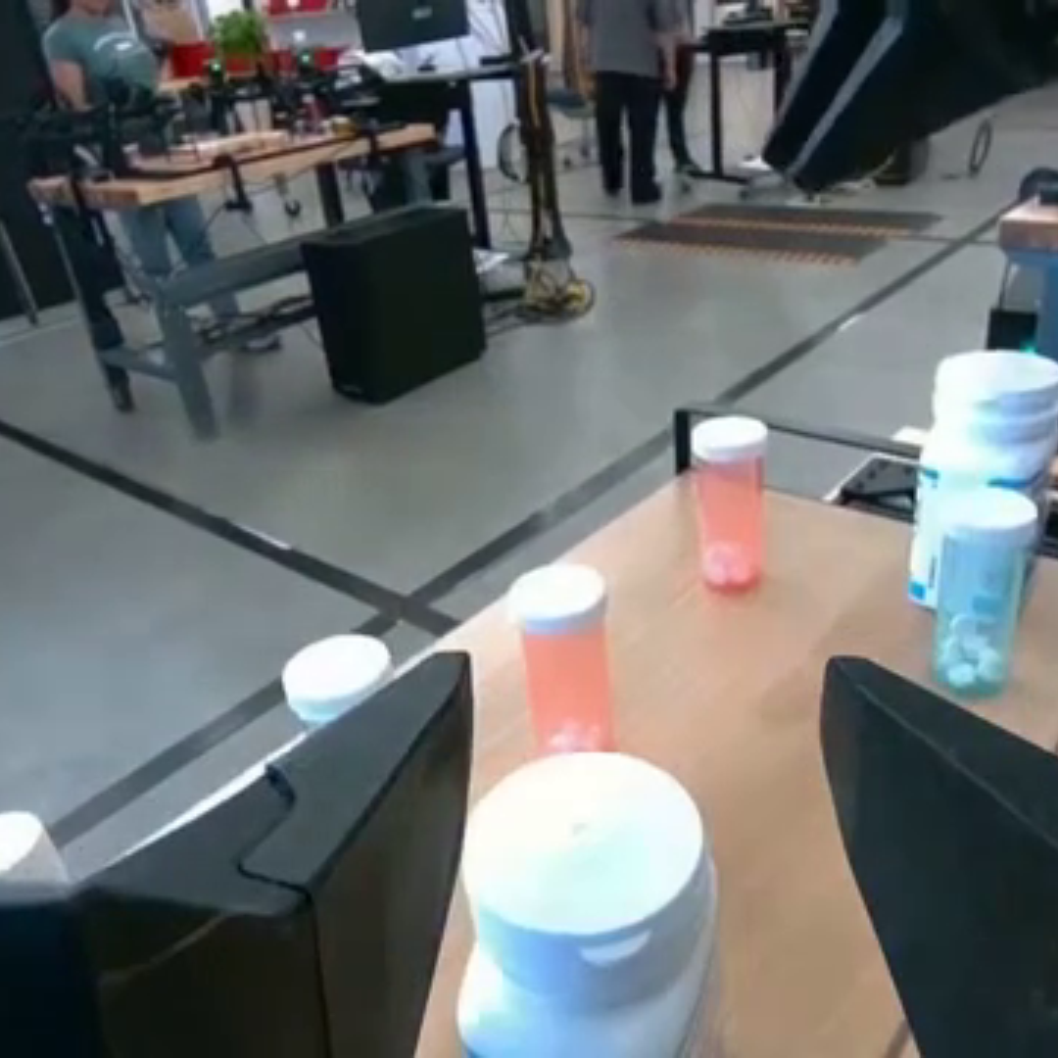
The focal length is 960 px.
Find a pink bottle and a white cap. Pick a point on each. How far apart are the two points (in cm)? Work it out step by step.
Pink bottle: pixel (556, 598), depth ≈ 25.1 cm
White cap: pixel (333, 674), depth ≈ 23.1 cm
Offset in the image plane ≈ 5.7 cm
Depth offset = 25.1 - 23.1 = 2.0 cm
Total distance = sqrt(offset in the image plane^2 + depth offset^2) = sqrt(5.7^2 + 2.0^2) = 6.0 cm
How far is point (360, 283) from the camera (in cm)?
306.7
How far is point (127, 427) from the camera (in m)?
3.30
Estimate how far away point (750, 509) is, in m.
0.35
